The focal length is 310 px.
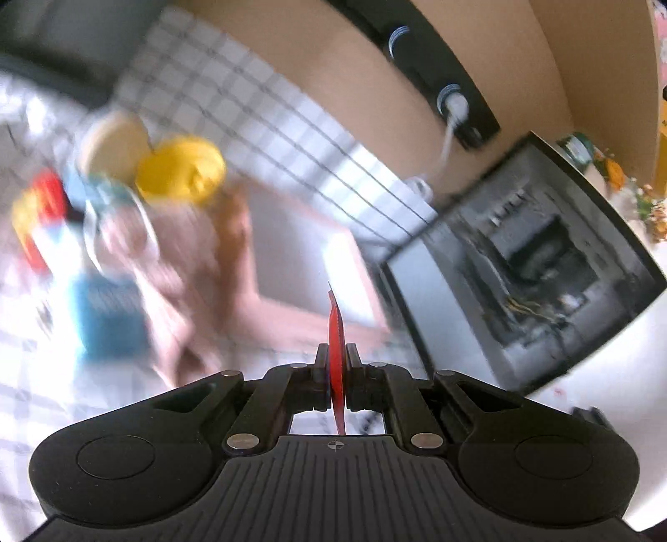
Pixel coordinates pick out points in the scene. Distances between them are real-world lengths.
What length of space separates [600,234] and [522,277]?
0.502 ft

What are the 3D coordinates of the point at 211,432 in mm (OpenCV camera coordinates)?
(-29, 37, 63)

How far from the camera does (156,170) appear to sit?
10.72 inches

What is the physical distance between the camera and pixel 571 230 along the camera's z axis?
0.386 meters

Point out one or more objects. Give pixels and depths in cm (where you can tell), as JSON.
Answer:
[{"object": "pink box", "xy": [304, 249]}, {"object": "checked cloth", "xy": [234, 84], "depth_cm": 32.9}, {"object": "striped sock", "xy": [183, 249]}, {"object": "flat red card", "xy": [337, 333]}]

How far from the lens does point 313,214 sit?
1.604 feet

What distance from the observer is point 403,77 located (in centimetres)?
37.6

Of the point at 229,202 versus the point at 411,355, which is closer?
the point at 229,202

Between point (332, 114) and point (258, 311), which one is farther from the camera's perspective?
point (332, 114)

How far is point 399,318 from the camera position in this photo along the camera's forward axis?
1.968ft

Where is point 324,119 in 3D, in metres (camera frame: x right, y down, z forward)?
(-0.016, -0.218, 0.402)

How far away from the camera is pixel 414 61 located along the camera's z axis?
0.342 m

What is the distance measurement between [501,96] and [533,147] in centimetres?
12.2

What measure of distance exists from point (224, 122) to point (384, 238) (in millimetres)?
346

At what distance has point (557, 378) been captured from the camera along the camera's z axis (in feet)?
1.158

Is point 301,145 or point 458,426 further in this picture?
point 301,145

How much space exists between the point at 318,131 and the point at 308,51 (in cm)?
12.0

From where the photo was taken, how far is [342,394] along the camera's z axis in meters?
0.106
